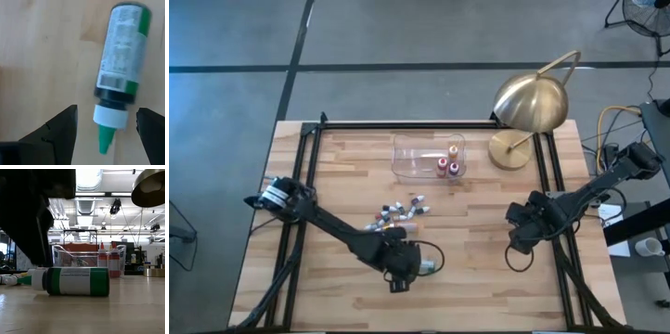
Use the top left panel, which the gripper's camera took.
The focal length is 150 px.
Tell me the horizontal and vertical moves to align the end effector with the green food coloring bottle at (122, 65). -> 12 millimeters right, 29 millimeters up
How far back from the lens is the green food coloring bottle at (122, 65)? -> 123 millimeters
